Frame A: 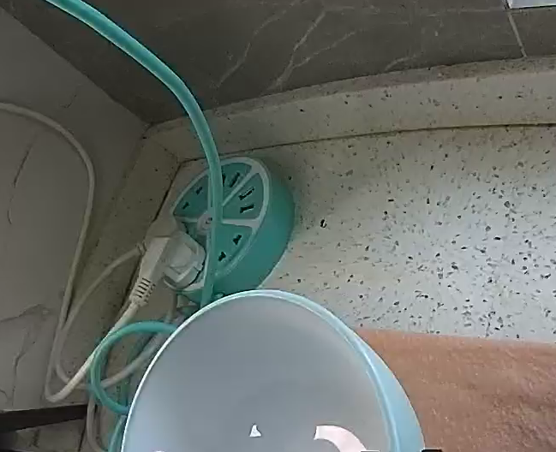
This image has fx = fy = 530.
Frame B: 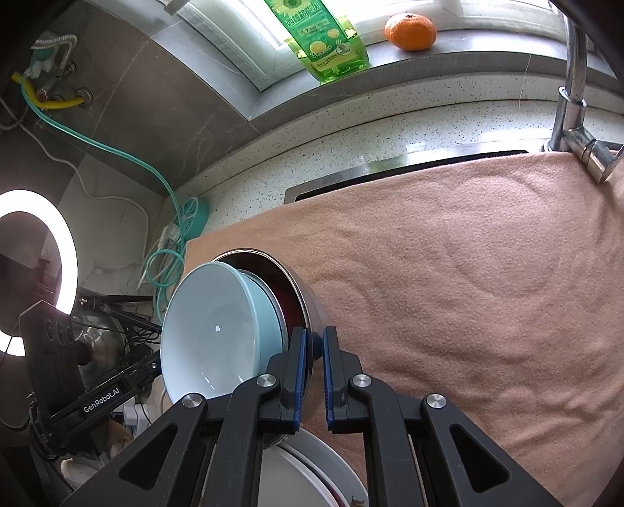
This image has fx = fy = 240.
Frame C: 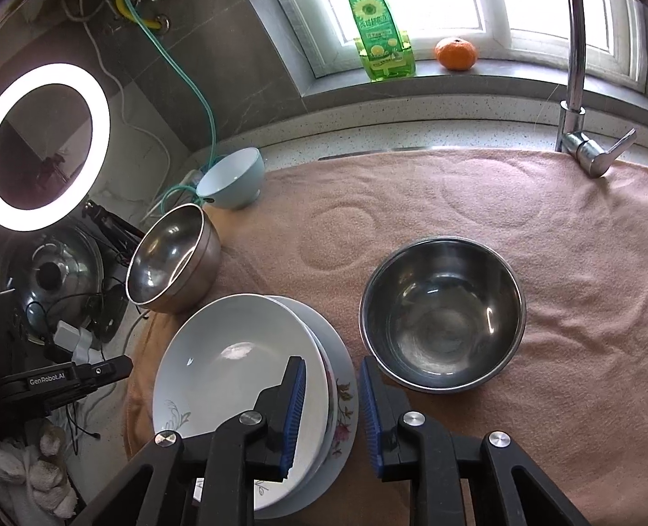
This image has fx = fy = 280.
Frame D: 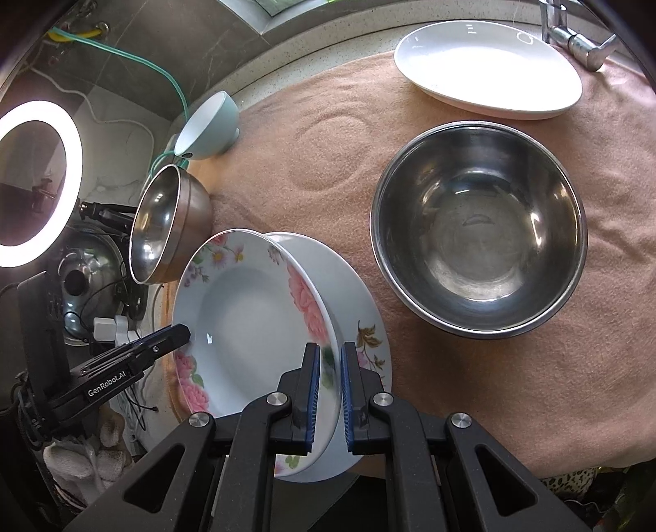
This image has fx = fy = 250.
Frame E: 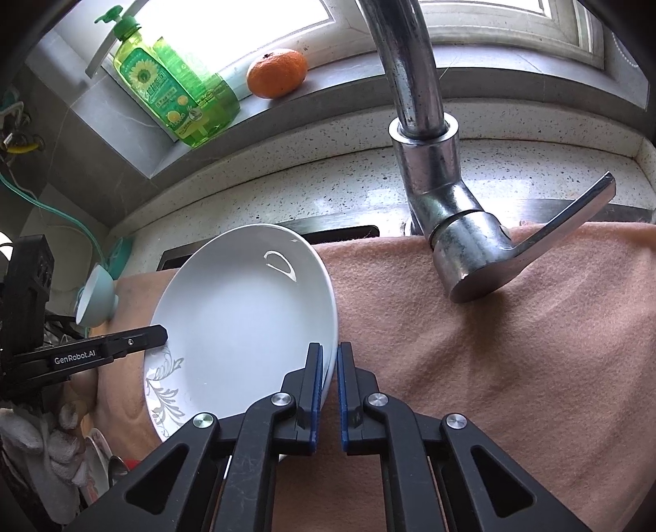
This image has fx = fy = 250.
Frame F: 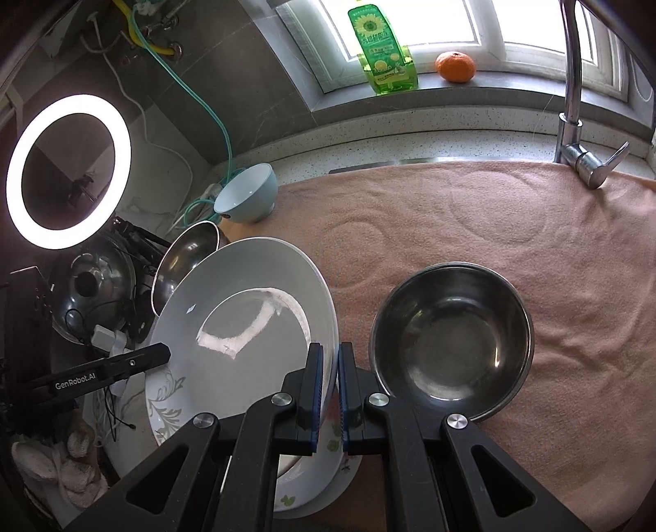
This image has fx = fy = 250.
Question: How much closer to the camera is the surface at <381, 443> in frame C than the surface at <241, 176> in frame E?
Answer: 25.4 cm

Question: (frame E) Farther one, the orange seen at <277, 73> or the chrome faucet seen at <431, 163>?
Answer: The orange

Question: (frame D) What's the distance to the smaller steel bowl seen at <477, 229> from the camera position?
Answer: 13.0 cm

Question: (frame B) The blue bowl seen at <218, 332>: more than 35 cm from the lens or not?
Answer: Nope

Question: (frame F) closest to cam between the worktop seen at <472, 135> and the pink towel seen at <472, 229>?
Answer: The pink towel

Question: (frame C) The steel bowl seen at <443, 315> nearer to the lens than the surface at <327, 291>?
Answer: Yep

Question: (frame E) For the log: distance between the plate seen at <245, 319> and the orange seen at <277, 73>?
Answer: 25.0 cm

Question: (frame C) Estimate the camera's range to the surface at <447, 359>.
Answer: 18.4 cm

